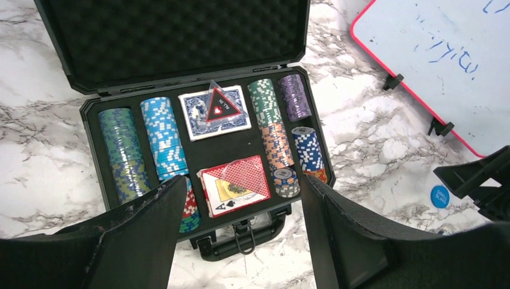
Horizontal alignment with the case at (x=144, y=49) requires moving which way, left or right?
left

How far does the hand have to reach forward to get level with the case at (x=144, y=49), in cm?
23.8

